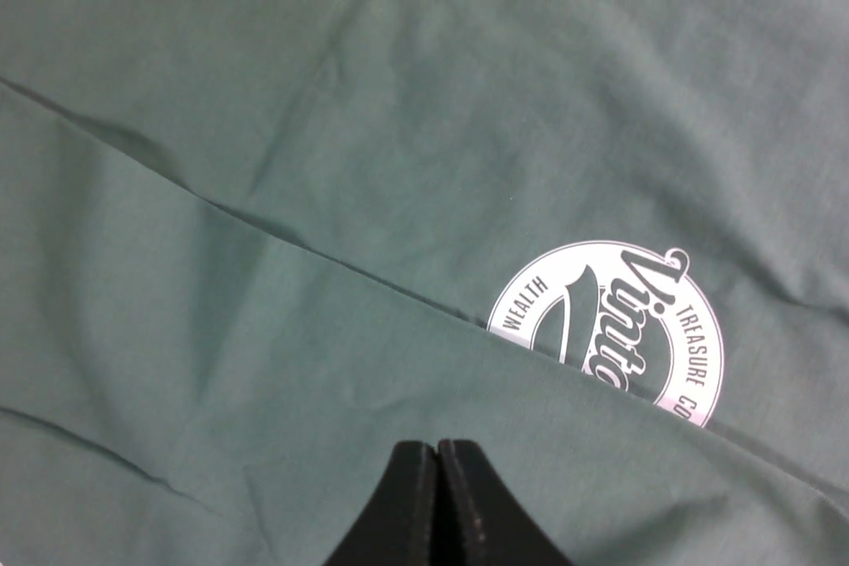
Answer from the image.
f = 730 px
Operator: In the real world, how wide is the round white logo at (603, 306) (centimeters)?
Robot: 4.9 centimeters
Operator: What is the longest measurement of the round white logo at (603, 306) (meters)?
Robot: 0.073 meters
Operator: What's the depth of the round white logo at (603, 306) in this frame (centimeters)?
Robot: 26.1 centimeters
